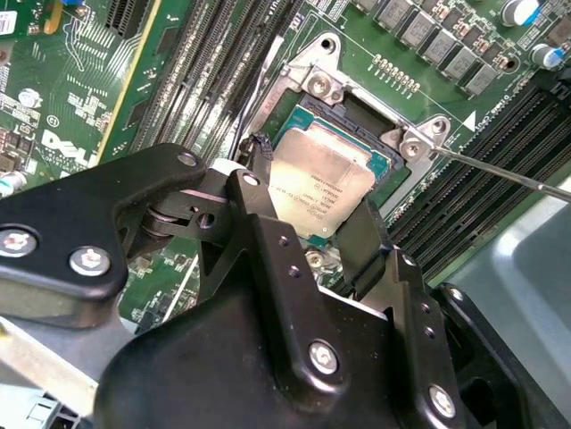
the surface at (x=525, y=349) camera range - 5.4 inches
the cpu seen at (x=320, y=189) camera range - 6.1 inches
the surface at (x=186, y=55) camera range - 5.2 inches
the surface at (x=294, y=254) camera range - 3.4 inches
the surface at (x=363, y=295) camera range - 5.0 inches
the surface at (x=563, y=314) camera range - 5.3 inches
